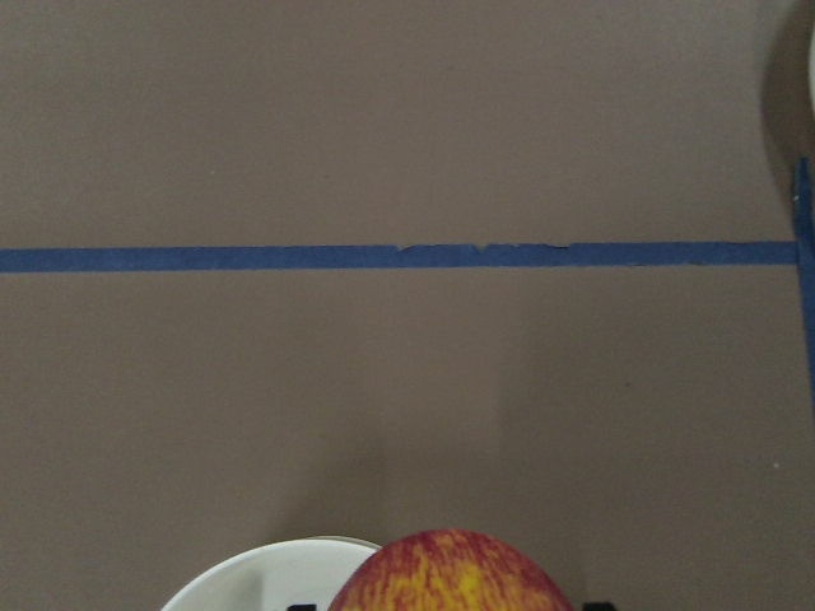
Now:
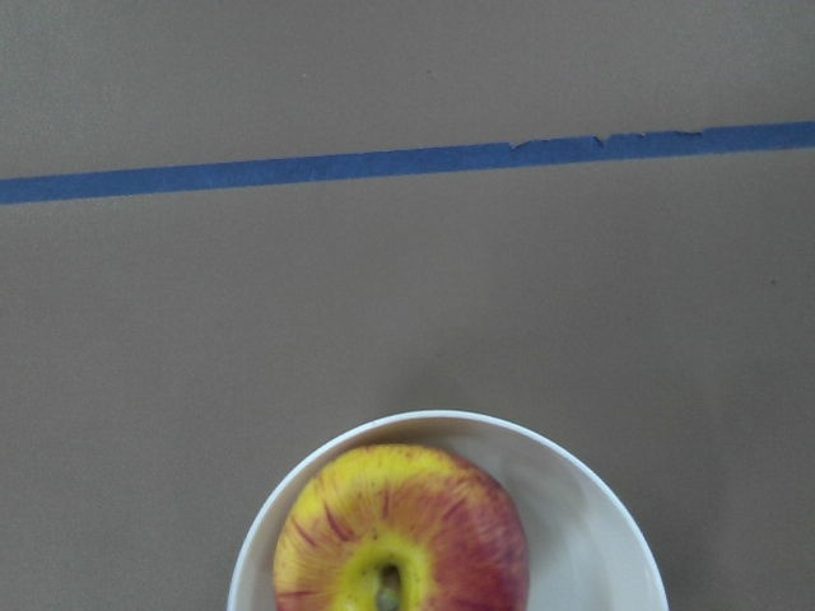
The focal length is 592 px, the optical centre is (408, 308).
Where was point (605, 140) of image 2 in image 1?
[482, 249]
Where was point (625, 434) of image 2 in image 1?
[486, 518]
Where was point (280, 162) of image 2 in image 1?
[185, 250]
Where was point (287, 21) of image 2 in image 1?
[201, 120]
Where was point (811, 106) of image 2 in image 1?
[664, 228]
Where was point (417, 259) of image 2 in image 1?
[306, 347]
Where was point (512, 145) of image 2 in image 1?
[399, 248]
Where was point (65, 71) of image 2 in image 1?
out of view
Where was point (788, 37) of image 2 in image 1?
[648, 166]
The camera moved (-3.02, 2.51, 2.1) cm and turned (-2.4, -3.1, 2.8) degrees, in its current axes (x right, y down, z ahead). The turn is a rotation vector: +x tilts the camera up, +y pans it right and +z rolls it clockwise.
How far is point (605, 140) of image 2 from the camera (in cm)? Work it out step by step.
Match in image 1: (482, 249)
Lens distortion: small
With the camera's turn undone = (482, 249) rotated by (2.4, 3.1, -2.8) degrees = (512, 219)
Disparity in x = 512 - 605 = -93 px
Pixels from centre = 512 - 408 = 104 px
Depth = (focal length * move right - pixels from centre * move ahead) / disparity = (592 * (-3.02) - 104 * 2.1) / (-93) = (-1787.84 - 218.4) / (-93) = -2006.24 / (-93) = 21.6 cm
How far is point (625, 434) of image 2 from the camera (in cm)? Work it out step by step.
Match in image 1: (486, 518)
Lens distortion: small
With the camera's turn undone = (486, 518) rotated by (2.4, 3.1, -2.8) degrees = (527, 487)
Disparity in x = 527 - 625 = -98 px
Pixels from centre = 527 - 408 = 119 px
Depth = (focal length * move right - pixels from centre * move ahead) / disparity = (592 * (-3.02) - 119 * 2.1) / (-98) = (-1787.84 - 249.9) / (-98) = -2037.74 / (-98) = 20.8 cm
